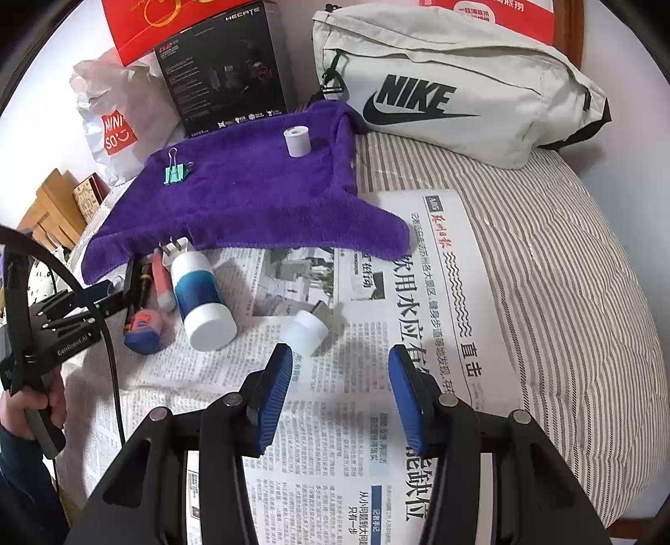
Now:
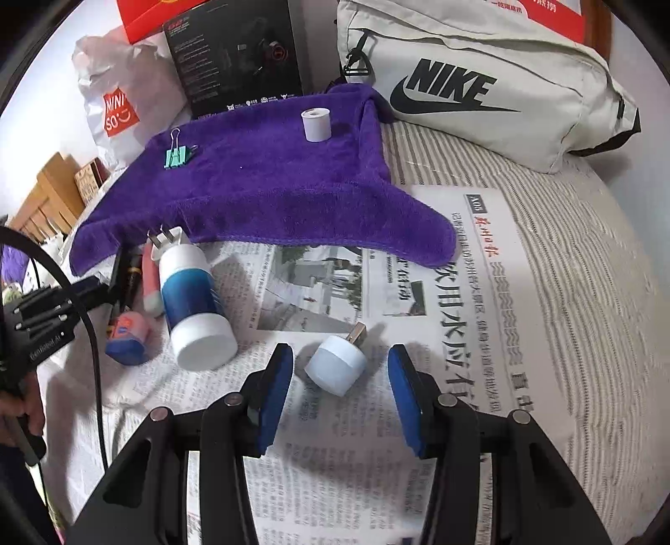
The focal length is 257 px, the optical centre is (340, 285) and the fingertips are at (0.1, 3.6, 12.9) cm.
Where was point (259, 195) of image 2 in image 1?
[250, 209]
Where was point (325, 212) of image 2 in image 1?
[303, 221]
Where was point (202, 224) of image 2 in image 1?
[204, 235]
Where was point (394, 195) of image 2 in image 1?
[357, 205]
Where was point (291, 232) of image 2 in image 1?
[277, 237]
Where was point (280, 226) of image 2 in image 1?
[268, 233]
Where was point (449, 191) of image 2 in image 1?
[410, 195]
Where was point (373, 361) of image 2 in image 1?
[340, 334]
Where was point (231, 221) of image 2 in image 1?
[228, 231]
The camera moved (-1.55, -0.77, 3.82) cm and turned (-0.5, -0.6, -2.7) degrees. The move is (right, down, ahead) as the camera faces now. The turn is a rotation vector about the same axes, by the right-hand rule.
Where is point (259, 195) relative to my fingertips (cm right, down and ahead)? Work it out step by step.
In image 1: (250, 209)
Lens distortion: small
Corrected for the turn = (250, 209) rotated by (0.5, 0.6, 2.7) degrees = (256, 203)
Shift in y = 203 - 195 = 8 px, too small to triangulate
Estimated depth ≈ 15.0 cm
Right of the camera ≈ -5.1 cm
Down from the camera ≈ -5.7 cm
From the fingertips = (right, down, depth) - fingertips = (-5.1, -5.7, 15.0) - (0.1, 3.6, 12.9) = (-5.2, -9.3, 2.1) cm
Between the fingers? no
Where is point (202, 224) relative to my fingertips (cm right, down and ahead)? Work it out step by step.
In image 1: (204, 235)
Lens distortion: too large to triangulate
Estimated depth ≈ 16.9 cm
Right of the camera ≈ -10.3 cm
Down from the camera ≈ -4.5 cm
From the fingertips = (right, down, depth) - fingertips = (-10.3, -4.5, 16.9) - (0.1, 3.6, 12.9) = (-10.4, -8.1, 4.0) cm
Between the fingers? no
